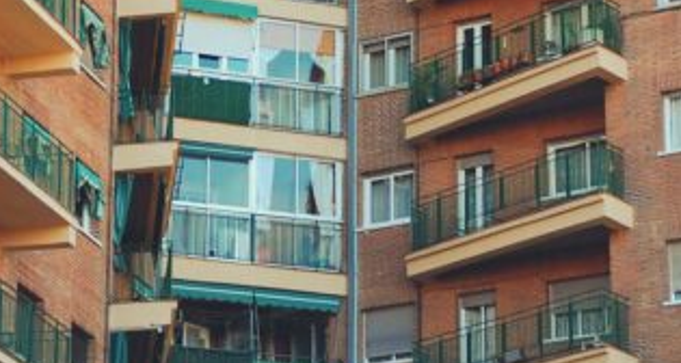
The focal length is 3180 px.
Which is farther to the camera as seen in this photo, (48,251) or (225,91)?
(225,91)

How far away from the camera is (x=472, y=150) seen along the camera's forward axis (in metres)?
64.0

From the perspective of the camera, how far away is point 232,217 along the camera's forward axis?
211ft

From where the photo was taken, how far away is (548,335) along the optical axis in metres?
60.7

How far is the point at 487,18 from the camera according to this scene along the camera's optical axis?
2547 inches

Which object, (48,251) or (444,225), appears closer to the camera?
(48,251)

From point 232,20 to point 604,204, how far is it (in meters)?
10.2

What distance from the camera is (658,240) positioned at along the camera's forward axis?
59591 mm

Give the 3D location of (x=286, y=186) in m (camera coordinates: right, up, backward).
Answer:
(-1.11, -0.11, -65.19)

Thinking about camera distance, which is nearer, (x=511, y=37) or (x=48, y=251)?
(x=48, y=251)

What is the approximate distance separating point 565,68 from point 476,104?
8.61 ft

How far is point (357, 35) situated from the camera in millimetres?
66692

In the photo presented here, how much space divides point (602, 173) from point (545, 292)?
116 inches

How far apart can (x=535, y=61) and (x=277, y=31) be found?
6.42 meters

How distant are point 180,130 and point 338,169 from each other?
3.65 metres

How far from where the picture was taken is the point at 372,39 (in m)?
66.6

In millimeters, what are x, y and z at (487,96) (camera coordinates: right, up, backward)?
(2899, 1685, -62812)

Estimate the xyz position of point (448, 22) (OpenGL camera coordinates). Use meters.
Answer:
(2.22, 3.26, -65.30)

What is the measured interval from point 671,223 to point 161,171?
9.57m

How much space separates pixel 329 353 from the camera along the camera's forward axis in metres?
64.6

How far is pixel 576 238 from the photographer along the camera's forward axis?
61.1 meters
